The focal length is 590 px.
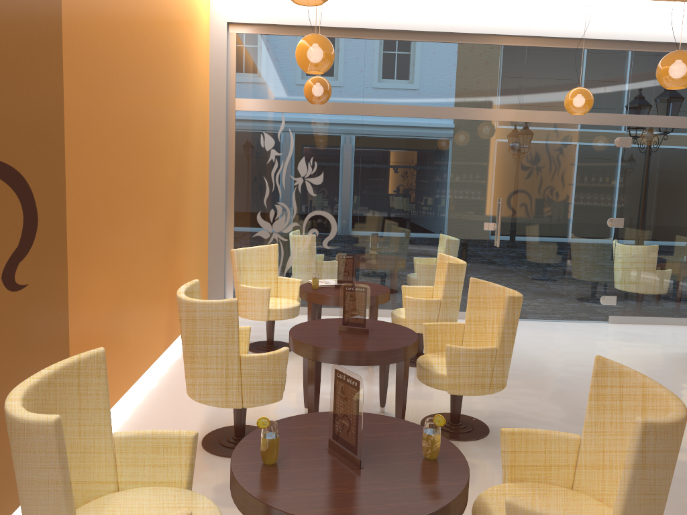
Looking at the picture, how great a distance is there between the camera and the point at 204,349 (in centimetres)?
343

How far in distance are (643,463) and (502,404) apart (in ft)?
9.69

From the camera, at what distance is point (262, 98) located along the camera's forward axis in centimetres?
719

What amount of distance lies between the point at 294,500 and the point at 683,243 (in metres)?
7.31

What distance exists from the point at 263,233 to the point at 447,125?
2637 mm

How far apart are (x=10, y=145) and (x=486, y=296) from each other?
3143mm

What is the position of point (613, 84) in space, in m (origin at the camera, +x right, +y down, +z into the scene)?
(3.31, -2.12, 7.30)

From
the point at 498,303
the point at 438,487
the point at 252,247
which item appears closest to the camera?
the point at 438,487

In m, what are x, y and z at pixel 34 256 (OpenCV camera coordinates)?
(-1.51, 0.00, 2.90)

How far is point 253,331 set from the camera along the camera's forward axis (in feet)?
21.7

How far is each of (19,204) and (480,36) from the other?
5.94 meters

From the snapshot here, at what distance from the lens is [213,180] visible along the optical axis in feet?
23.6

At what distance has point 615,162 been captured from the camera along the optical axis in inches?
292

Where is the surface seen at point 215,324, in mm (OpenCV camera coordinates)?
(-722, 381, 3363)

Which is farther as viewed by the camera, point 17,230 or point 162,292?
point 162,292

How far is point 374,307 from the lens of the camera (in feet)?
17.7

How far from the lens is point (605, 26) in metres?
7.12

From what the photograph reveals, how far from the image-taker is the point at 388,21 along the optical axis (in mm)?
7035

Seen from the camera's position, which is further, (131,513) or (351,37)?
(351,37)

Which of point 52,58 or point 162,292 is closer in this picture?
point 52,58

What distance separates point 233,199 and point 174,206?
1.77 m

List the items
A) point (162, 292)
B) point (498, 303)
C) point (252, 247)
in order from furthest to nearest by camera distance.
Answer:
point (252, 247)
point (162, 292)
point (498, 303)

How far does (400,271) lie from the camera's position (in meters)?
7.51
